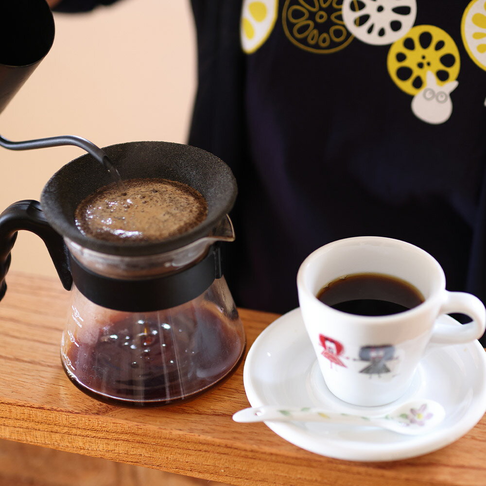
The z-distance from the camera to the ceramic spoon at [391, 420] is 51.4 cm.
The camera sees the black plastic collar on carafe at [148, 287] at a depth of 50.4 cm.
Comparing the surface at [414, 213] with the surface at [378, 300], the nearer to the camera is the surface at [378, 300].
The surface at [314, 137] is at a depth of 67.2 cm.
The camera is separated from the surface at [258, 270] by 77.0 cm.
